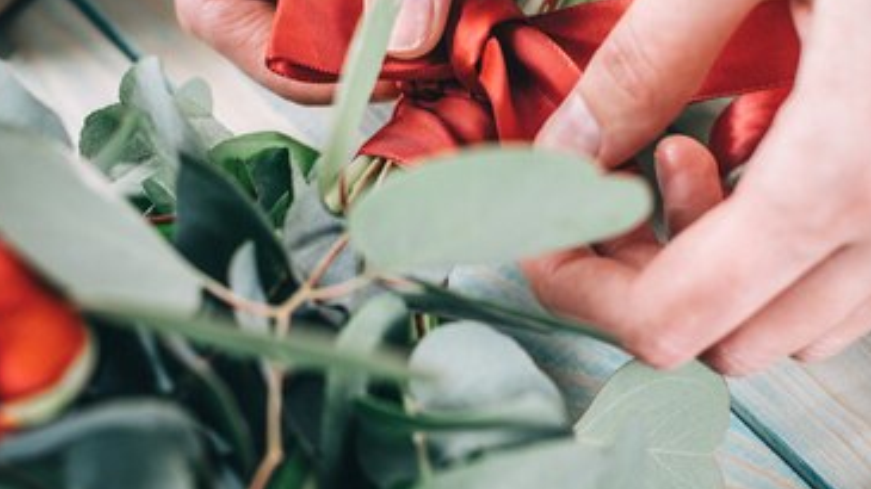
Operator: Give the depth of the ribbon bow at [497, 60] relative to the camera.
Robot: About 0.479 m from the camera.
